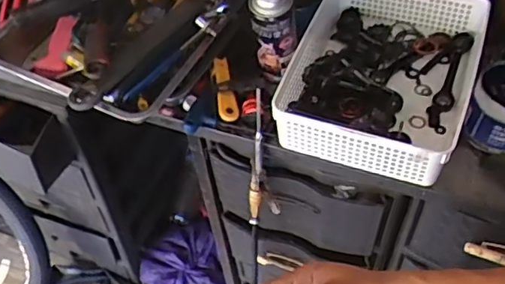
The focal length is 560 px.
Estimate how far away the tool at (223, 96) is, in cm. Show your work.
Edges: (216, 57), (230, 122)
True span across the view ≈ 10.3 cm
Span in the image = √((230 - 216)² + (122 - 57)²) = 66 px
Depth = focal length · true span / span in the image = 560 · 10.3 / 66 = 87.4 cm
